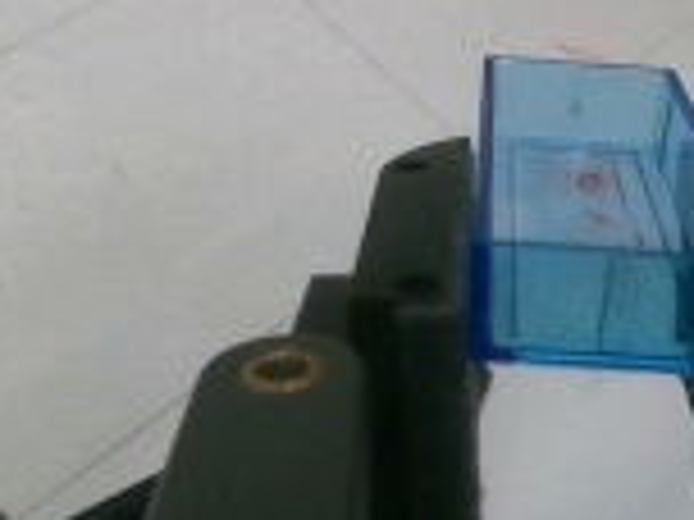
distance from camera to the spot at 152,458? Answer in a sentence.

The depth is 18.5 cm.

Quick one: depth of the spot at 134,303? Tell me briefly.

20.0 cm, roughly.

Give the depth of the spot at 139,462 relative to the camera. Answer in a sentence.

I'd say 18.4 cm.

how far apart the spot at 436,380 and the spot at 134,303
Tell me briefly.

Roughly 12.3 cm.

